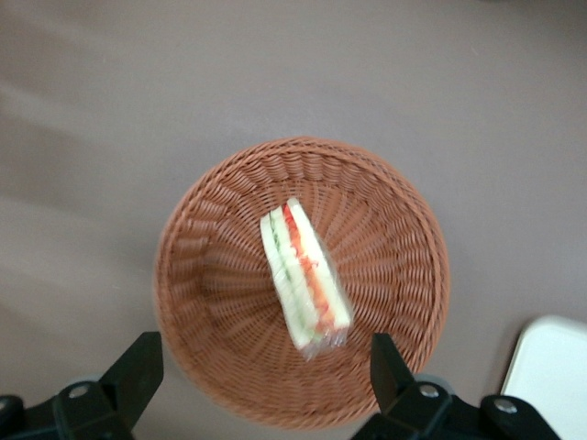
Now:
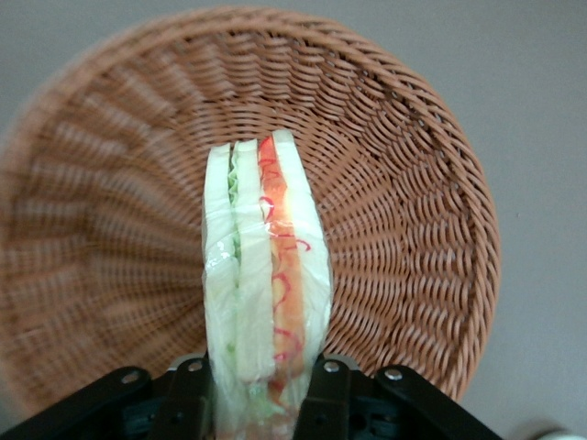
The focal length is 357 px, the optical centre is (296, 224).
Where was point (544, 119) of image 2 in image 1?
[453, 126]
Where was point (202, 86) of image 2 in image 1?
[239, 190]
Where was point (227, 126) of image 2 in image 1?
[259, 206]
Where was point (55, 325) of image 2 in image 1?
[206, 347]
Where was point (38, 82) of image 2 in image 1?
[148, 218]
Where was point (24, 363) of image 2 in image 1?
[200, 370]
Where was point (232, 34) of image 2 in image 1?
[248, 163]
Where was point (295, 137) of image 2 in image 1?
[300, 199]
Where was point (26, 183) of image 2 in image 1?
[171, 277]
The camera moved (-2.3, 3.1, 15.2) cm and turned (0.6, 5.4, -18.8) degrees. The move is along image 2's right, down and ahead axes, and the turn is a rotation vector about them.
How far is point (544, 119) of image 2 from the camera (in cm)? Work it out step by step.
Match in image 1: (453, 126)
Lens distortion: small
Without the rotation = (453, 126) rotated by (-0.6, -5.4, 18.8) degrees = (436, 182)
Disparity in x = 436 − 544 = -108 px
Pixels from centre = 436 − 296 = 140 px
Depth = (focal length × move right − pixels from centre × move ahead) / disparity = (357 × (-2.3) − 140 × 15.2) / (-108) = (-821.1 − 2128) / (-108) = -2949.1 / (-108) = 27.3 cm
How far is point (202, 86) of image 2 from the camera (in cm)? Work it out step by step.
Match in image 1: (239, 190)
Lens distortion: small
Without the rotation = (239, 190) rotated by (-0.6, -5.4, 18.8) degrees = (218, 171)
Disparity in y = 171 − 86 = 85 px
Pixels from centre = 171 − 224 = -53 px
Depth = (focal length × move down − pixels from centre × move ahead) / disparity = (357 × 3.1 − (-53) × 15.2) / 85 = (1106.7 − (-805.6)) / 85 = 1912.3 / 85 = 22.5 cm
